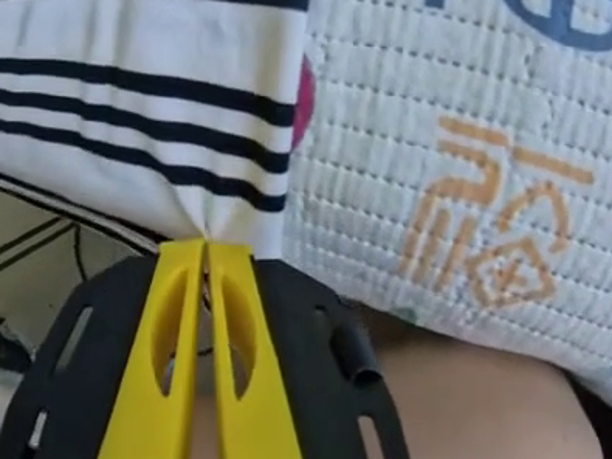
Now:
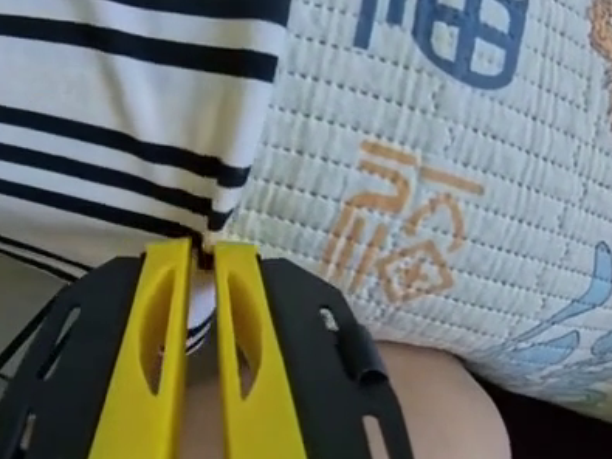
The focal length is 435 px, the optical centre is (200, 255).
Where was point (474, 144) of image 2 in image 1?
[581, 121]
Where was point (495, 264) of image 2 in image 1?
[607, 271]
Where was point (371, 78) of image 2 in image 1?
[449, 42]
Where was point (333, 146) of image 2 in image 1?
[407, 124]
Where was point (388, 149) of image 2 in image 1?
[472, 127]
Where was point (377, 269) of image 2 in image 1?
[466, 267]
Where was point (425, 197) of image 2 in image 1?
[520, 186]
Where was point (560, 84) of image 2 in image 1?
out of view
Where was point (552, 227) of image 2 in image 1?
out of view
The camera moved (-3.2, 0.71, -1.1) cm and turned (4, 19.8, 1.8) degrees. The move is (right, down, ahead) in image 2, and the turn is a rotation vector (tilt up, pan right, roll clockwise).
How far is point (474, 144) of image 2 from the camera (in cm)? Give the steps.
Match in image 1: (581, 121)
Lens distortion: too large to triangulate
Estimated depth ≈ 14.9 cm
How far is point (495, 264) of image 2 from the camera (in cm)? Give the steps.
Match in image 1: (607, 271)
Lens distortion: too large to triangulate
Estimated depth ≈ 16.4 cm
